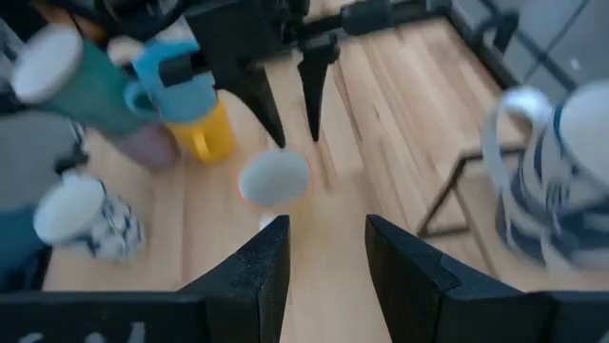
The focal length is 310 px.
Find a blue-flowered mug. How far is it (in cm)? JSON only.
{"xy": [553, 211], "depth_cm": 16.6}
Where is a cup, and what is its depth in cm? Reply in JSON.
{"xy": [191, 110], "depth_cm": 40.2}
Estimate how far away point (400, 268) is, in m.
0.077
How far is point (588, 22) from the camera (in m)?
1.727
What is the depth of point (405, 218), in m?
0.403
